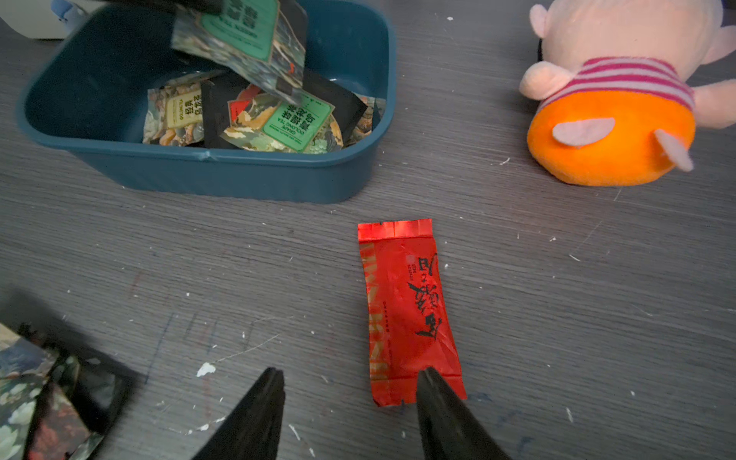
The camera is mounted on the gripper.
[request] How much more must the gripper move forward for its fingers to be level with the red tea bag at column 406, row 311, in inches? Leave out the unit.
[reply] 2.4
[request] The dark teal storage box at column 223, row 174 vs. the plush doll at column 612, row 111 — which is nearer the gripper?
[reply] dark teal storage box
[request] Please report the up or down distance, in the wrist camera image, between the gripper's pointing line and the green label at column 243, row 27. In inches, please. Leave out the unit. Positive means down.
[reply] -4.7
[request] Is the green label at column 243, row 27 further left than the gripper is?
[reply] yes
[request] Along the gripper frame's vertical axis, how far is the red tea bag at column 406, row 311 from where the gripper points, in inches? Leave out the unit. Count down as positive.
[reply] 1.0
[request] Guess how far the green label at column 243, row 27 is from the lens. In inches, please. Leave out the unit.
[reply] 5.7
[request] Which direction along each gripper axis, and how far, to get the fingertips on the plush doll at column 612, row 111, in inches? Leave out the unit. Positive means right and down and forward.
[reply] 6.6, -3.1, 4.8
